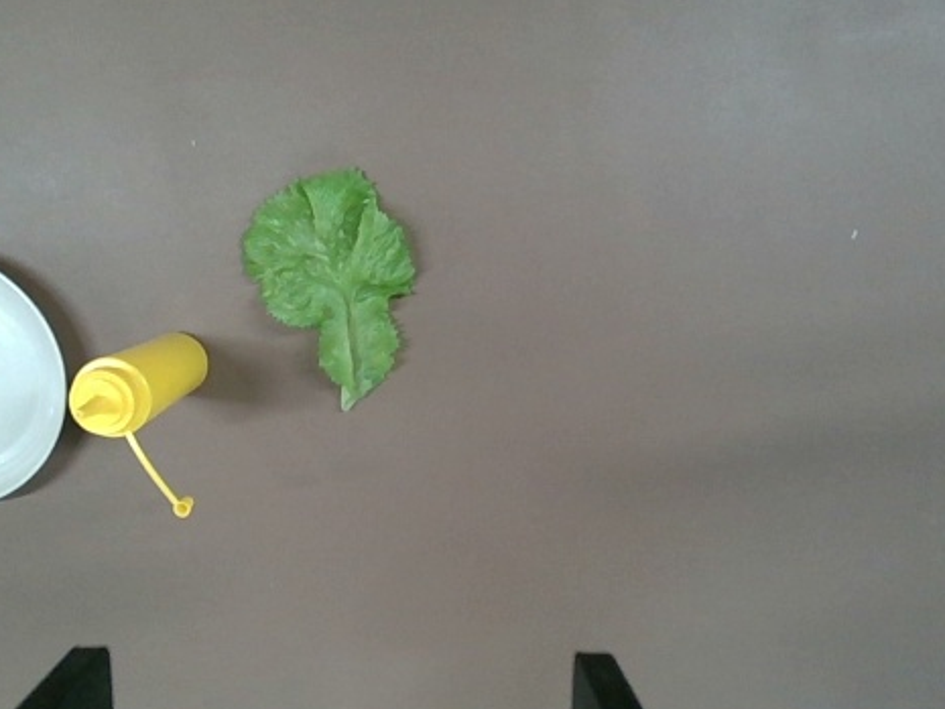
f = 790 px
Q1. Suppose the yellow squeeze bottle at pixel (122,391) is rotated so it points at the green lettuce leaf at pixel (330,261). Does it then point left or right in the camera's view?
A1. Right.

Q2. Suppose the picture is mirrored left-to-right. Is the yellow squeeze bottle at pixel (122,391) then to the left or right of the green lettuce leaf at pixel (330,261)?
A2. Right.

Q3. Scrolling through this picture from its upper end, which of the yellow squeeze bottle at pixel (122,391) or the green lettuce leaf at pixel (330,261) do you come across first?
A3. The green lettuce leaf.

